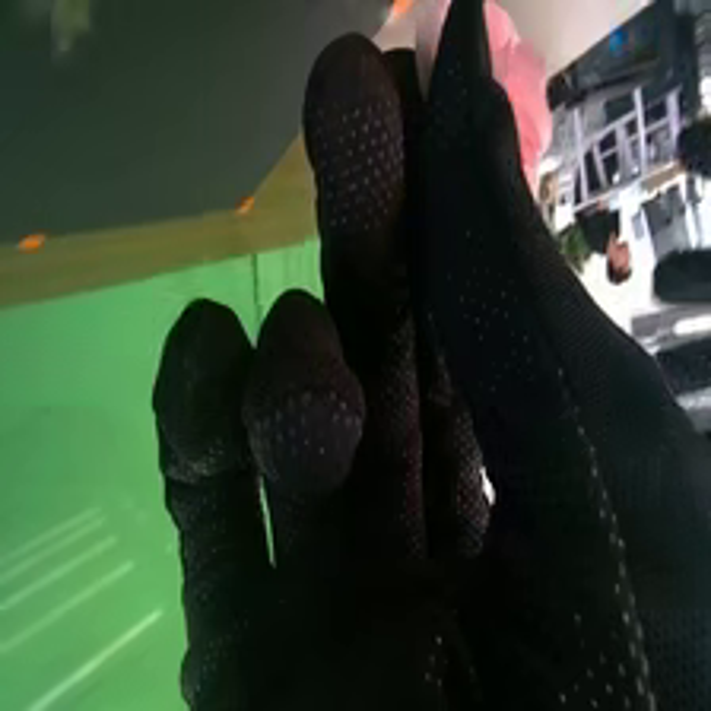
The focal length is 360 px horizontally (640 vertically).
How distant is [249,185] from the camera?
31.0cm

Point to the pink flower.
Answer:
(518,87)

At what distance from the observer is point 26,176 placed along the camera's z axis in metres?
0.208

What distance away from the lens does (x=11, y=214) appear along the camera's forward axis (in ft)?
0.732
